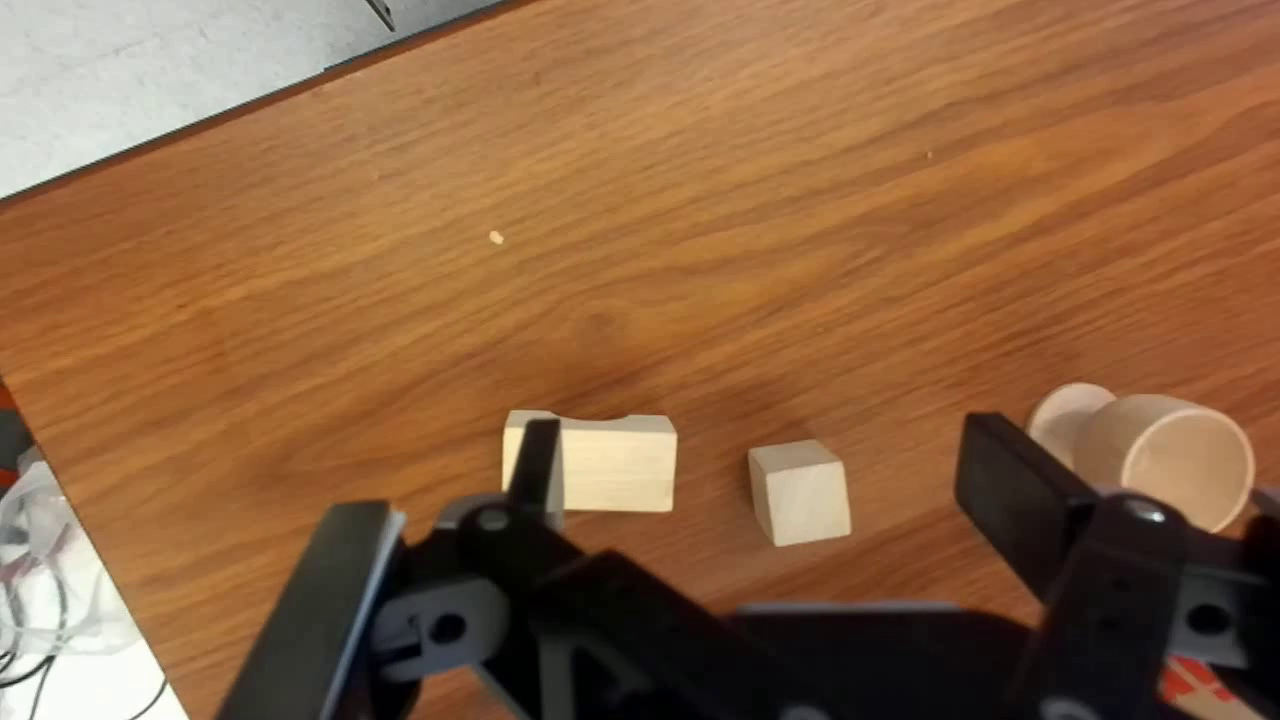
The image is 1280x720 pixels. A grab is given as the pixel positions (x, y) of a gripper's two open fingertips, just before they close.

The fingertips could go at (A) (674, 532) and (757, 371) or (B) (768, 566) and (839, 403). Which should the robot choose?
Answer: B

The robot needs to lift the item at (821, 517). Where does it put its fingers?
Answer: [[724, 492], [851, 470]]

